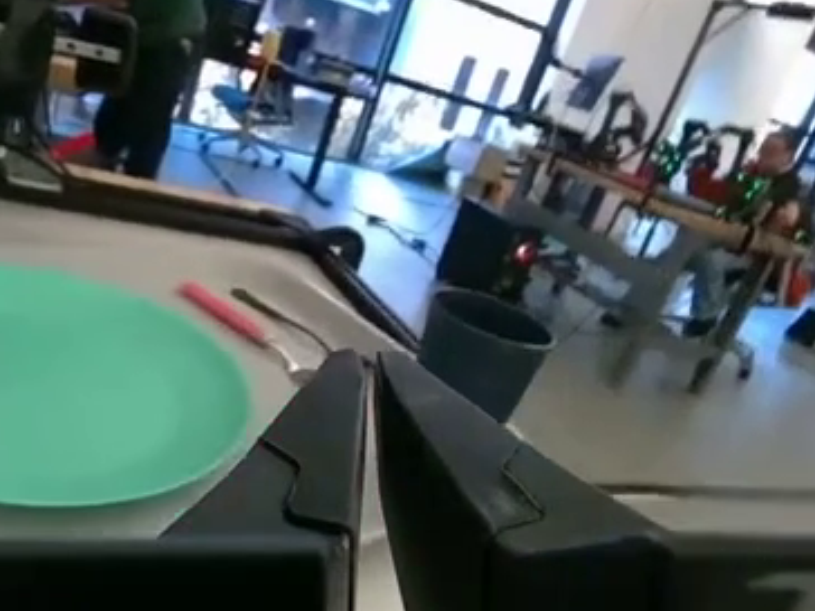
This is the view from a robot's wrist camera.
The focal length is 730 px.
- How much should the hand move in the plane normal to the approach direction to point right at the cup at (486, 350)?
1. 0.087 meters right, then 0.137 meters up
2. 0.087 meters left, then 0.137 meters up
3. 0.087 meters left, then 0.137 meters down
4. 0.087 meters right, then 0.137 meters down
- 4.
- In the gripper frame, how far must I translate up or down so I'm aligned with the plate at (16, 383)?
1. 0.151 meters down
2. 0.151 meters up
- 1.
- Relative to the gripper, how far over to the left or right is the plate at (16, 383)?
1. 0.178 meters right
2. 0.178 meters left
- 2.
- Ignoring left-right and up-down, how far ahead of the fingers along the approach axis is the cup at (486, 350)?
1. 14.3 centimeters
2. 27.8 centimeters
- 2.
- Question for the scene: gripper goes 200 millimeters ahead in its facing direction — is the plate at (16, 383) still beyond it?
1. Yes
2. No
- 1.
